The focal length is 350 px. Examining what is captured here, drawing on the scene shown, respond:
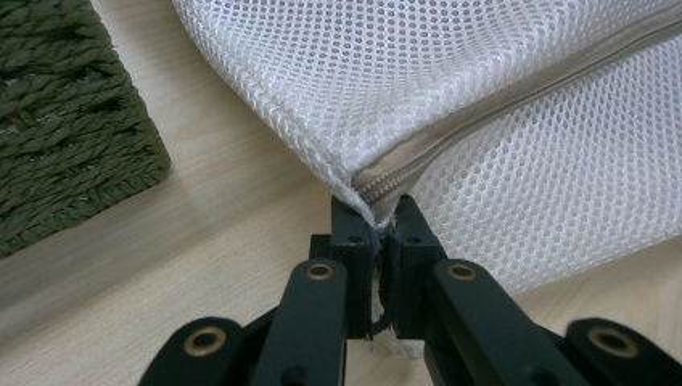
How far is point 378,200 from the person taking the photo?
0.097 metres

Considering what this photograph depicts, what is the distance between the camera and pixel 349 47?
5.51 inches

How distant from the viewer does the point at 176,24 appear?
21.4 centimetres

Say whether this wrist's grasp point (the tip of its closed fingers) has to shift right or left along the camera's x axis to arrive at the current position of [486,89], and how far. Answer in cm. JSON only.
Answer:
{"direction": "right", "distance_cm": 4.0}

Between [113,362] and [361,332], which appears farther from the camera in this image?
[113,362]

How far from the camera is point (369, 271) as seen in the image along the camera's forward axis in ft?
0.260

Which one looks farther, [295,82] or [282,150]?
[282,150]

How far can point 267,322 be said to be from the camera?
67 mm

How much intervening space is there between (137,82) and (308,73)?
10.9cm

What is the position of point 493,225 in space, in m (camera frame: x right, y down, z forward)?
(0.047, 0.010, 0.108)

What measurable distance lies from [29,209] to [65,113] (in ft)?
0.125

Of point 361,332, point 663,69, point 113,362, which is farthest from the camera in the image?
point 663,69

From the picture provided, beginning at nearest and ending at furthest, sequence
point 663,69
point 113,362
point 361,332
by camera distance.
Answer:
1. point 361,332
2. point 113,362
3. point 663,69

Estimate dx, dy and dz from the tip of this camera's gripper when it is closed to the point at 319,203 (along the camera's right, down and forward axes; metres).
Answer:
(-0.019, 0.003, 0.043)

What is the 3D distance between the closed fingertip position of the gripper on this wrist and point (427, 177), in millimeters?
19

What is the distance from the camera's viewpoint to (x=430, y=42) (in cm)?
12.9

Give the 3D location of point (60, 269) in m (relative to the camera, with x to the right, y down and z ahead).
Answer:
(-0.101, 0.027, 0.124)

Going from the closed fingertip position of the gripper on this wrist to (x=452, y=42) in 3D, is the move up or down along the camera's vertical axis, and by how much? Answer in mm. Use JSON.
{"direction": "up", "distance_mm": 60}

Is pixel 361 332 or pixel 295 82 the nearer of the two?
pixel 361 332

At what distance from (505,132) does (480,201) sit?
0.040 metres

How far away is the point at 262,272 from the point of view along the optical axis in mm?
134

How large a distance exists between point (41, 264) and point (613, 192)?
214 mm

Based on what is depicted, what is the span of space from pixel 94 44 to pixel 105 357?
0.096 metres

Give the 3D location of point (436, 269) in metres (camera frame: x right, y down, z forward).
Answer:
(0.020, 0.016, 0.072)

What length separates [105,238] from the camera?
0.435 ft

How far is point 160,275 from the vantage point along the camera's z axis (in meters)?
0.128
